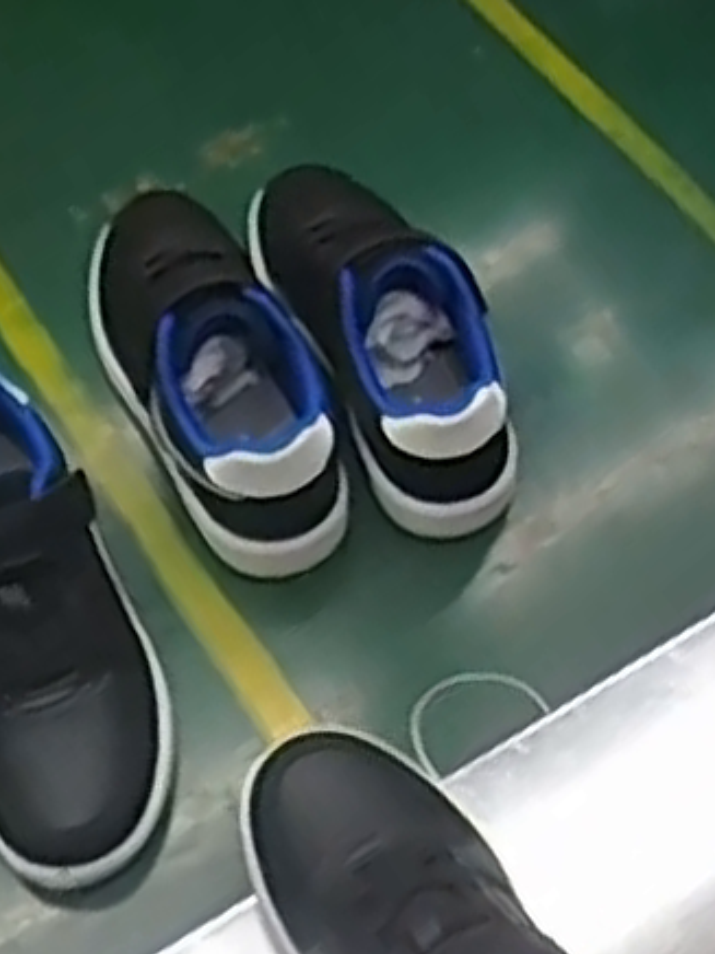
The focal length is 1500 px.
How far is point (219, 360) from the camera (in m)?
0.669
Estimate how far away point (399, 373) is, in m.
0.684
